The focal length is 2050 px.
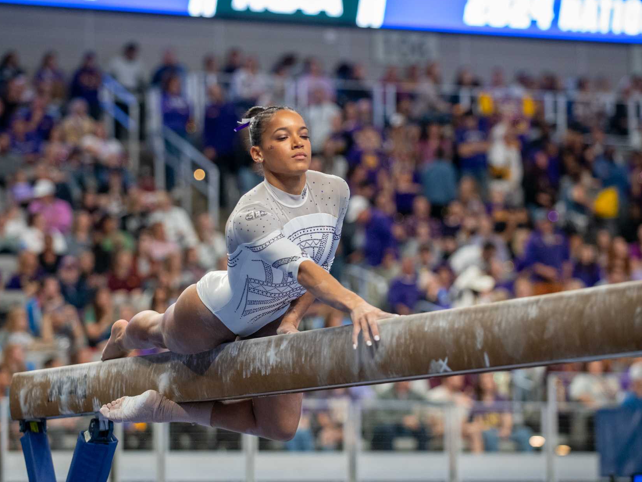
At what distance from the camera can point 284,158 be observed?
643 cm

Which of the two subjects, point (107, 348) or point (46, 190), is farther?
point (46, 190)

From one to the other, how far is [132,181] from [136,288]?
11.2ft

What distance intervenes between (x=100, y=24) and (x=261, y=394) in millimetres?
22279

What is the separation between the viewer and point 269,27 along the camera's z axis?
97.1 ft

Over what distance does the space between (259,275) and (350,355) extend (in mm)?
755

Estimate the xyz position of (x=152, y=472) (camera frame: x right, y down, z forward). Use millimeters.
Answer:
(-1155, 1579, 13996)

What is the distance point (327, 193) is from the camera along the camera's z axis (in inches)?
267

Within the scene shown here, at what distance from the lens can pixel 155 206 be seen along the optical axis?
19.9 meters

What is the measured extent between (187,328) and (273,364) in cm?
77

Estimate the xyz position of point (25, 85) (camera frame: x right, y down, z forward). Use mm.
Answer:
(-3180, -1675, 22027)

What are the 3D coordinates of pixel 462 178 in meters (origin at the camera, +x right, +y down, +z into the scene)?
(1.59, -0.70, 22.97)

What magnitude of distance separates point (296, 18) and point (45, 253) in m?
3.58

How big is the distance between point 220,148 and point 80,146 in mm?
1890

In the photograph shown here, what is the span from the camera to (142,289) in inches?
689

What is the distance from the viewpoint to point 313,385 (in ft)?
19.5

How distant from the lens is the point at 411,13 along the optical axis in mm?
16323

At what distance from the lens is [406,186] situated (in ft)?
72.7

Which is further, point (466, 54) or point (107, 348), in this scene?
point (466, 54)

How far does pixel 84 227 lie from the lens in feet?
61.0

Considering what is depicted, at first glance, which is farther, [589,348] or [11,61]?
[11,61]

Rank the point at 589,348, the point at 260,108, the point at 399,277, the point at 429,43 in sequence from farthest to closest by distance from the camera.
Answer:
1. the point at 429,43
2. the point at 399,277
3. the point at 260,108
4. the point at 589,348

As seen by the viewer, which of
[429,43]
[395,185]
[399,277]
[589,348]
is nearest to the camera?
[589,348]
